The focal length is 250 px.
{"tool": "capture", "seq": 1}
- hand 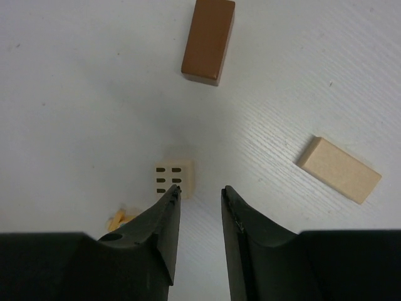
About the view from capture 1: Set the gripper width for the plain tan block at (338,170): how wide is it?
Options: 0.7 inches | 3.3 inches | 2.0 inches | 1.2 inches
1.2 inches
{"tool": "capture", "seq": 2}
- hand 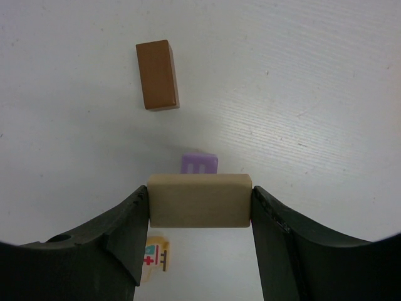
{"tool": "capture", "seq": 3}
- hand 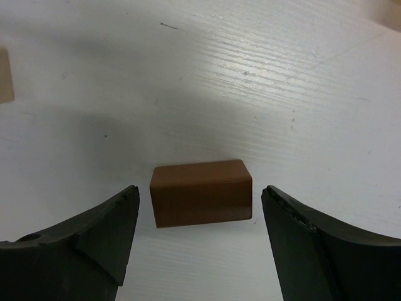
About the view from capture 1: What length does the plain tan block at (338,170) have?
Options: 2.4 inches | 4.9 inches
2.4 inches
